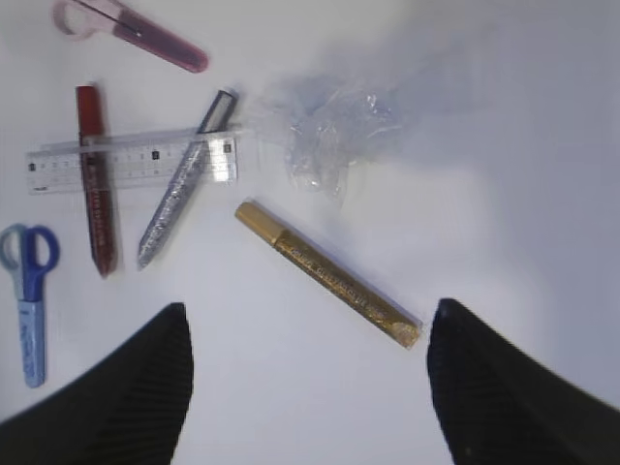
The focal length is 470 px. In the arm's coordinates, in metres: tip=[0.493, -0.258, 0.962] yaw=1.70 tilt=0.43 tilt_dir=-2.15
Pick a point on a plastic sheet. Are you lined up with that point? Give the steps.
Plastic sheet: pixel (334, 131)
Going straight down, the gripper lands at: (395, 218)
Offset right in the picture ≈ -0.037 m
Offset up in the picture ≈ 0.050 m
Picture right, in the arm's axes = (cos(yaw), sin(yaw)) = (cos(1.70), sin(1.70)) = (-0.129, 0.992)
Picture up, in the arm's axes = (-sin(yaw), cos(yaw)) = (-0.992, -0.129)
Move = offset right · picture right + offset up · picture up = -0.037 · (-0.129, 0.992) + 0.050 · (-0.992, -0.129) = (-0.045, -0.043) m
New position = tip + move = (0.493, -0.258) + (-0.045, -0.043) = (0.448, -0.301) m
Length of the move = √((-0.045)² + (-0.043)²) = 0.062 m
Lined up (within 0.02 m)? 0.062 ≥ 0.02, so no
